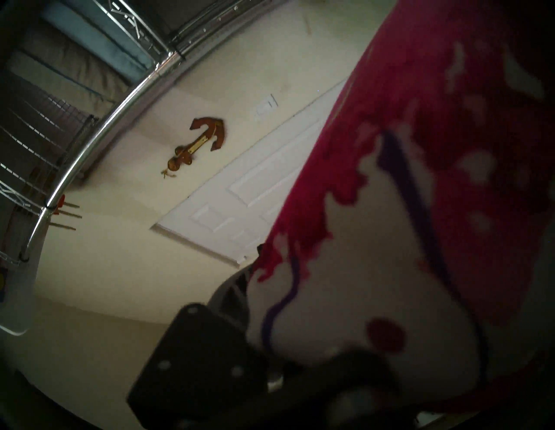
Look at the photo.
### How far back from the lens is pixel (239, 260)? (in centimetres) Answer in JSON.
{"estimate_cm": 169.7}

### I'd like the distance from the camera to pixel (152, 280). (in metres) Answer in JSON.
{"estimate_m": 1.437}

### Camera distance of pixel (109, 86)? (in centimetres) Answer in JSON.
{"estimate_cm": 29.2}

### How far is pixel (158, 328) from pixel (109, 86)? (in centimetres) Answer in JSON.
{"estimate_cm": 230.7}

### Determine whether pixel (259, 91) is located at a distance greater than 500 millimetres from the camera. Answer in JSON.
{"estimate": true}

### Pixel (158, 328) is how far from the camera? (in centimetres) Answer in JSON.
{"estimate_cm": 192.7}

